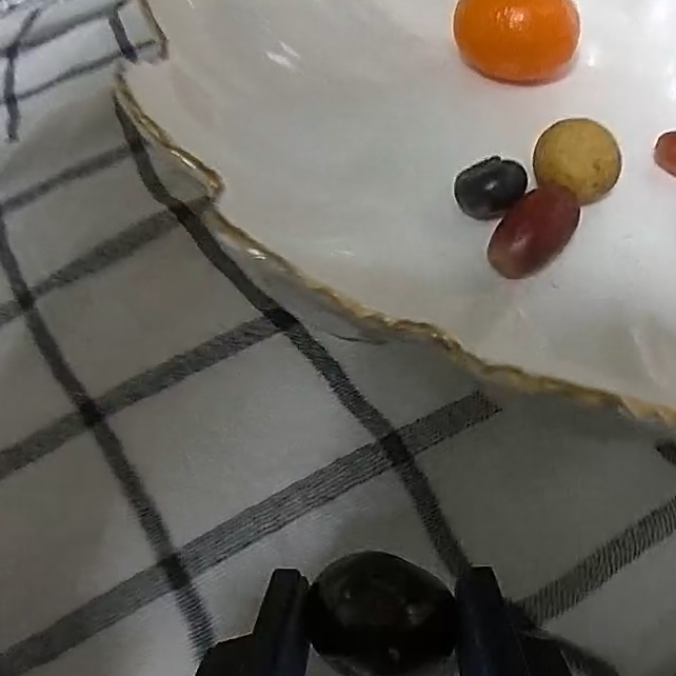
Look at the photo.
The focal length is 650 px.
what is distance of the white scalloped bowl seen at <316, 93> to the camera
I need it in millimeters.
Close to 202 millimeters.

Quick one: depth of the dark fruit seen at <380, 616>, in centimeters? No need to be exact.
I'd say 11 centimeters.

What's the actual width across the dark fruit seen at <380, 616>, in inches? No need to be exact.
I'd estimate 1 inch.

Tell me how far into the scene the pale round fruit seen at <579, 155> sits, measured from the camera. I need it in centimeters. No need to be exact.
Estimated at 17 centimeters.

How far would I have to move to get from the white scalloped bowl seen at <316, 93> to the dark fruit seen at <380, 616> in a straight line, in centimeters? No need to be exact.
Around 17 centimeters.

